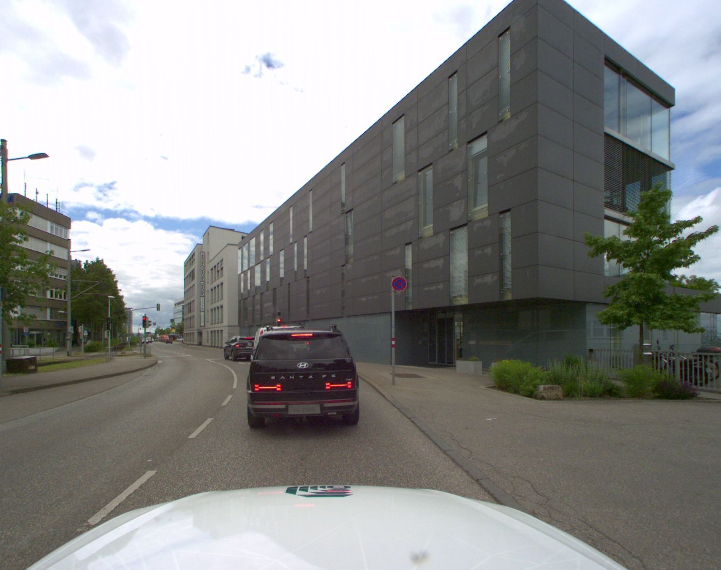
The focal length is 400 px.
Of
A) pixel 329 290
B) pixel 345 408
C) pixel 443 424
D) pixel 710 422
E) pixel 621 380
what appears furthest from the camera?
pixel 329 290

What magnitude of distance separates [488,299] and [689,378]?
6.05 metres

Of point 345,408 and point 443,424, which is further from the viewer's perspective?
point 443,424

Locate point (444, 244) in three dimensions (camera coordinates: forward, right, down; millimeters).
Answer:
(17950, 3484, -1641)

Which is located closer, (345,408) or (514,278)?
(345,408)

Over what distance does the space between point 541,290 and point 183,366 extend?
18.1m

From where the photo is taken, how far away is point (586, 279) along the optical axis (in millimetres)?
15882

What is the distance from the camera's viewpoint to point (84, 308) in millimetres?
53552

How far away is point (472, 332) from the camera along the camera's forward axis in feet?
65.7

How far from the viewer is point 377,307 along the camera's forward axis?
21986 millimetres

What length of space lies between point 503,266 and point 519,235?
47.9 inches

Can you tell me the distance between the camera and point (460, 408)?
7.97m

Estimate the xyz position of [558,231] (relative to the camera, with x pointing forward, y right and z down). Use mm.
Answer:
(14955, 6718, -1728)

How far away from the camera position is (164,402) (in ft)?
29.5

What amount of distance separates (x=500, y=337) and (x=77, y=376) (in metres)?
18.2

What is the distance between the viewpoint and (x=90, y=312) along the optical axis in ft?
168

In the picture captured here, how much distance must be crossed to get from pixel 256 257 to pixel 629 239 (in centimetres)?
3568

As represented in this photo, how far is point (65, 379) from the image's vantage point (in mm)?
13190

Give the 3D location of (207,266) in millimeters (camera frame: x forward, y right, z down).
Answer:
(69257, -27509, -3351)

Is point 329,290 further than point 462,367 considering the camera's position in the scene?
Yes

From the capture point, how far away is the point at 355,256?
24.3 meters

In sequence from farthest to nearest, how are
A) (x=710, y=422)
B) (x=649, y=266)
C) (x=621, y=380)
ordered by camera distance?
1. (x=649, y=266)
2. (x=621, y=380)
3. (x=710, y=422)

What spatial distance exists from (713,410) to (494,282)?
7.59 m
